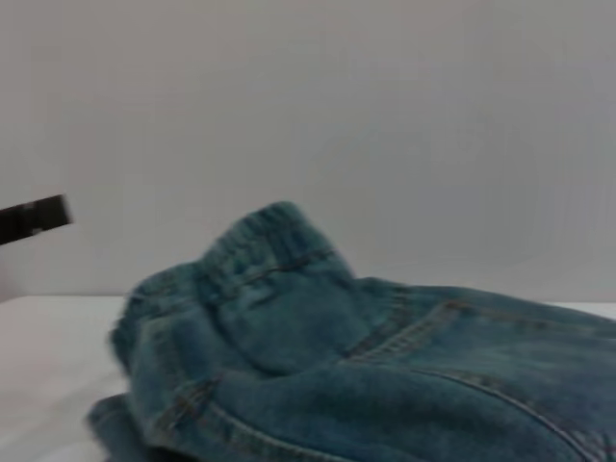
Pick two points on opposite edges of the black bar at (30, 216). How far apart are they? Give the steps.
Real size ~ 1.7 cm
Edge pixels: (27, 203), (36, 234)
Size in pixels = sqrt((36 - 27)**2 + (234 - 203)**2) = 32 px
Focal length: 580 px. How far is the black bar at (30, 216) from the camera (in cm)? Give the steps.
Distance from the camera = focal length * real size / size in pixels = 580 * 1.7 / 32 = 30.8 cm
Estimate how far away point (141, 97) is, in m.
0.533
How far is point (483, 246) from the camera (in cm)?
42.2
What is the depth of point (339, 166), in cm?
45.8
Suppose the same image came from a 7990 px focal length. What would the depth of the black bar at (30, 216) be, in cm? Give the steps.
Distance from the camera = focal length * real size / size in pixels = 7990 * 1.7 / 32 = 424.5 cm
